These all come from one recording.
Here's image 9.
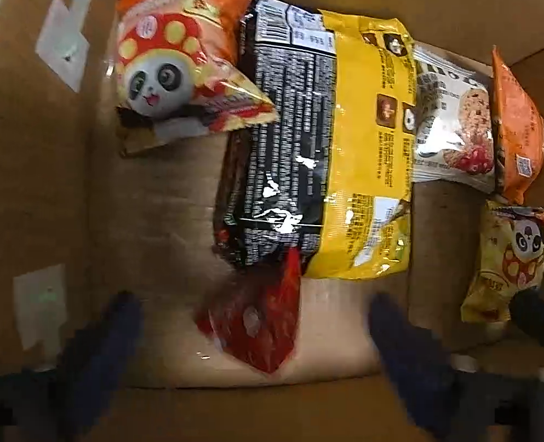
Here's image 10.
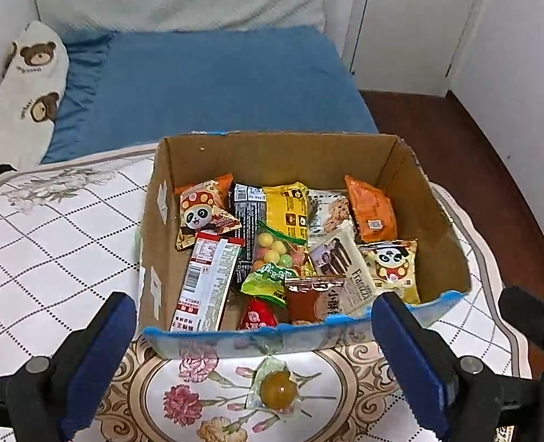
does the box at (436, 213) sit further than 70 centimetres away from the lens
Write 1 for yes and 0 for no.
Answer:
0
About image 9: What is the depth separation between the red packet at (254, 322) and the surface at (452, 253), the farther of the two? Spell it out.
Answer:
Six centimetres.
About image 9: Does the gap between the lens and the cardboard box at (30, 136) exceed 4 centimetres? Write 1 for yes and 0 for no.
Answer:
1
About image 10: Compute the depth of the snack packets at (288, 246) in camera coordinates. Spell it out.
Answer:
Thirty-seven centimetres.
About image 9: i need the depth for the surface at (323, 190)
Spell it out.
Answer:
Fifteen centimetres.
